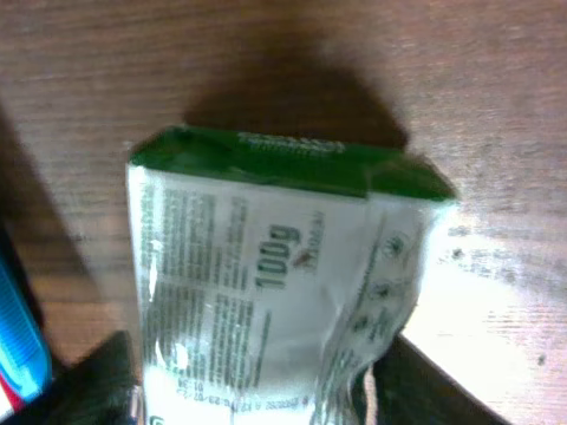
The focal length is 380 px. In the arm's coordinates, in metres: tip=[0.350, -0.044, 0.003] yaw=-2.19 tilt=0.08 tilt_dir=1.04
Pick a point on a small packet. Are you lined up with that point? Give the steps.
Small packet: at (284, 222)
Going straight down, the gripper lands at: (241, 317)
Offset right in the image ≈ 0.009 m
Offset up in the image ≈ 0.046 m
Image right, in the arm's axes = (cos(yaw), sin(yaw)) = (cos(-2.19), sin(-2.19)) = (-0.580, -0.814)
Image up, in the arm's axes = (-sin(yaw), cos(yaw)) = (0.814, -0.580)
Move = offset right × image right + offset up × image up = 0.009 × (-0.580, -0.814) + 0.046 × (0.814, -0.580) = (0.032, -0.034) m
Goal = tip + move = (0.350, -0.044) + (0.032, -0.034) = (0.382, -0.078) m
Distance to move = √(0.032² + (-0.034)²) = 0.047 m
Lined up (within 0.02 m)? 0.047 ≥ 0.02, so no
